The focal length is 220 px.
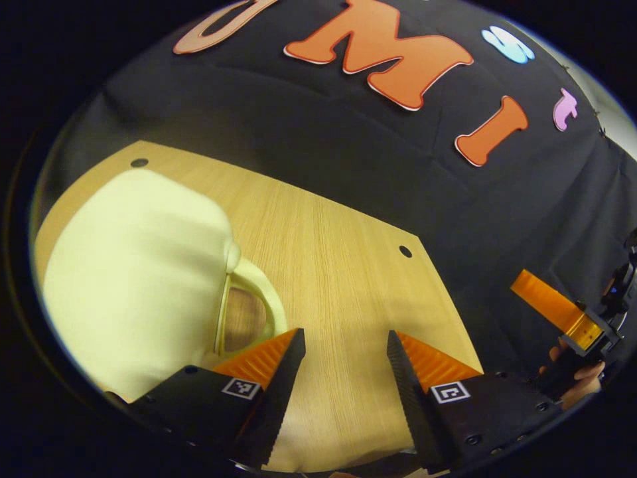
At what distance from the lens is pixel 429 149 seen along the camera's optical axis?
0.490 meters

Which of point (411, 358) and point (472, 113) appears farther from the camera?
point (472, 113)

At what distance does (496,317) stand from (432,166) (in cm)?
73.3

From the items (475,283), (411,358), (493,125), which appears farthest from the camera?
(475,283)

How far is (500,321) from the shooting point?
22.79 inches

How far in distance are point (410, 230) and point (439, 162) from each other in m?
0.281

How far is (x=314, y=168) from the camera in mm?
587

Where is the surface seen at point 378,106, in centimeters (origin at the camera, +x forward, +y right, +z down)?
(41.0, 13.1, -37.1)

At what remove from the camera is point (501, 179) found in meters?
0.430

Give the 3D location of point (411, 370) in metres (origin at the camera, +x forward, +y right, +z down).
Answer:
(0.076, 0.042, 0.073)

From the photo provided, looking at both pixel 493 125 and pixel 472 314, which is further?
pixel 472 314

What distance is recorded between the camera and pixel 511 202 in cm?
43.5

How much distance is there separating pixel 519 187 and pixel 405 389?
0.699 m

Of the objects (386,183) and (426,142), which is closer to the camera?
(426,142)

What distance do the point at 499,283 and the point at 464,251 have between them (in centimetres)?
21.2

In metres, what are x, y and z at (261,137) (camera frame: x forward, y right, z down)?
(0.510, -0.168, -0.315)

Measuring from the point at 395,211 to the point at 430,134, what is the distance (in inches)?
12.43

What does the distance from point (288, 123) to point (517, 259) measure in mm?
855

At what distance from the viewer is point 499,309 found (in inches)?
22.32

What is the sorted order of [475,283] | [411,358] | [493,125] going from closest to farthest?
[411,358] < [493,125] < [475,283]

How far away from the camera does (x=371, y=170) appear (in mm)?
573

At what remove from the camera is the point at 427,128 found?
1.442 feet

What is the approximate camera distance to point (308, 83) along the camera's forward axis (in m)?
0.376
